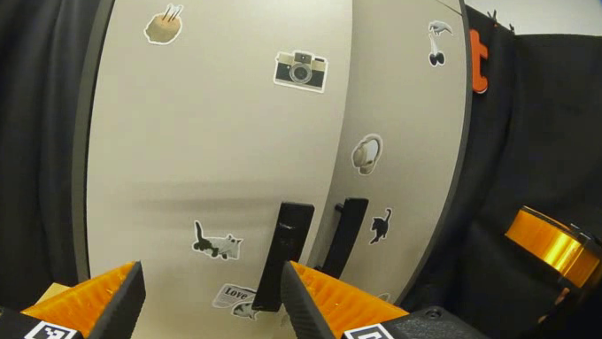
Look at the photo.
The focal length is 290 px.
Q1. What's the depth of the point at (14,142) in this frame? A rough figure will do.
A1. Estimated at 38 centimeters.

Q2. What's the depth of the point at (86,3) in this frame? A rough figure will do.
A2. Estimated at 41 centimeters.

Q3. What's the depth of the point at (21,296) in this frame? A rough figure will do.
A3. Estimated at 40 centimeters.

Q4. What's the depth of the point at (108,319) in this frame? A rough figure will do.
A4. Estimated at 7 centimeters.

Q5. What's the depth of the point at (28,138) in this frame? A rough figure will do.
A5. Estimated at 41 centimeters.

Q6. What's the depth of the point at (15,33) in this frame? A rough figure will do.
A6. Estimated at 30 centimeters.

